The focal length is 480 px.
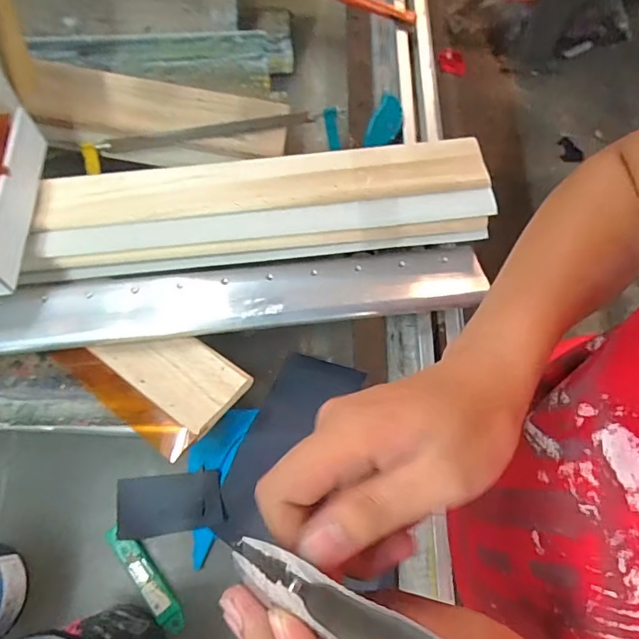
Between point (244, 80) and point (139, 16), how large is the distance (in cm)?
17.5

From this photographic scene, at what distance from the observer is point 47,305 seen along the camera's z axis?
21.96 inches

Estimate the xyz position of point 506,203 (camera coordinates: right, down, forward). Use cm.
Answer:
(69.1, -42.9, 177.1)

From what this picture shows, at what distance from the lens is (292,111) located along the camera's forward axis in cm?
67.7

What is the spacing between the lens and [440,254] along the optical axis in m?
0.593

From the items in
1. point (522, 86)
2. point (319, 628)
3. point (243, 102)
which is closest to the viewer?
point (319, 628)

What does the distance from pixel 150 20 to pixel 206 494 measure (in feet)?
2.167

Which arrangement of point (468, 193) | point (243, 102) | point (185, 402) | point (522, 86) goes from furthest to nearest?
point (522, 86) > point (243, 102) > point (468, 193) > point (185, 402)

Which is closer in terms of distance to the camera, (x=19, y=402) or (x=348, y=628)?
(x=348, y=628)

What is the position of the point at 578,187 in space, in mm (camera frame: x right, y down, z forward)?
(173, -89, 321)

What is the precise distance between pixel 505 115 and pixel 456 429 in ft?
5.845

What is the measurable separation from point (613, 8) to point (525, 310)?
1.974 metres

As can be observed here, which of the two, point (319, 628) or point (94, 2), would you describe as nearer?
point (319, 628)

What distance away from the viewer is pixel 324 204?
563mm

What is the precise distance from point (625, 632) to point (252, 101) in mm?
678

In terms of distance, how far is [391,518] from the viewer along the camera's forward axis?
18.6 centimetres

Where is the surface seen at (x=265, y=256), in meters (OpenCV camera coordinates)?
(-0.066, -0.077, 0.588)

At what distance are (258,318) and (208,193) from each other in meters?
0.169

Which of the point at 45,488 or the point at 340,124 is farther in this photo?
the point at 340,124

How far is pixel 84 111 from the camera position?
0.649 meters

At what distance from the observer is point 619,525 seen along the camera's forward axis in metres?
0.242

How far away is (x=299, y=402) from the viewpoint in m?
0.575

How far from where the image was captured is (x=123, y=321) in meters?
0.542
